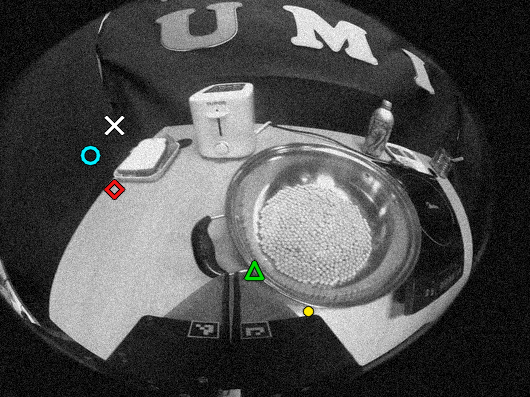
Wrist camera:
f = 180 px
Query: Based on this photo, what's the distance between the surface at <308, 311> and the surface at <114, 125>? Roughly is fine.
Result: Approximately 80 centimeters.
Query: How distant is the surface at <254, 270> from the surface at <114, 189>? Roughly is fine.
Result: Approximately 35 centimeters.
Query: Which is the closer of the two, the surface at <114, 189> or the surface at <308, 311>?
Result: The surface at <308, 311>.
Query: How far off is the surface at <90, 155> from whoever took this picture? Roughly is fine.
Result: Approximately 37 centimeters.
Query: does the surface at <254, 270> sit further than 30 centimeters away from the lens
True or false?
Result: False.
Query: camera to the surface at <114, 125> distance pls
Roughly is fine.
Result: Approximately 42 centimeters.
